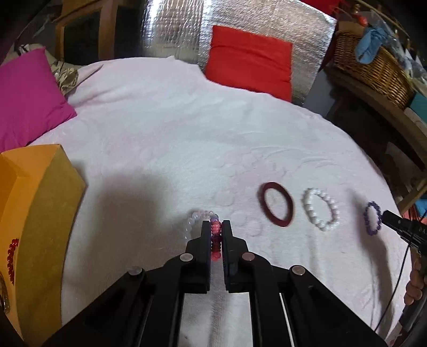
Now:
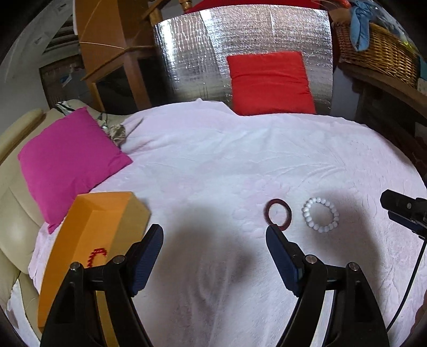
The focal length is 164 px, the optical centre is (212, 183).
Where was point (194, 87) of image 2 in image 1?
[166, 48]
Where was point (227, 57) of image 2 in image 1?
[214, 26]
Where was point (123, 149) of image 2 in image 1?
[70, 100]
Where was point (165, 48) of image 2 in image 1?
[151, 2]
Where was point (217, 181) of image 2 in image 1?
[189, 147]
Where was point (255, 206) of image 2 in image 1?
[245, 189]
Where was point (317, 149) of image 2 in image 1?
[303, 136]
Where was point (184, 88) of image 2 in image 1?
[154, 47]
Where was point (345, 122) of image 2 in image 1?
[323, 120]
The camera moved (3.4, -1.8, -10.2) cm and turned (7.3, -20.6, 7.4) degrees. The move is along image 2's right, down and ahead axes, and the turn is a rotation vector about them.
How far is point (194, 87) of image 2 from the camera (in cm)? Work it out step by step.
Match in image 1: (166, 48)
Lens distortion: too large to triangulate
Estimated depth ≈ 86.7 cm
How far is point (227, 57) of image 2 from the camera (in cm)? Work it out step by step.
Match in image 1: (214, 26)
Lens distortion: too large to triangulate
Estimated depth ≈ 69.3 cm
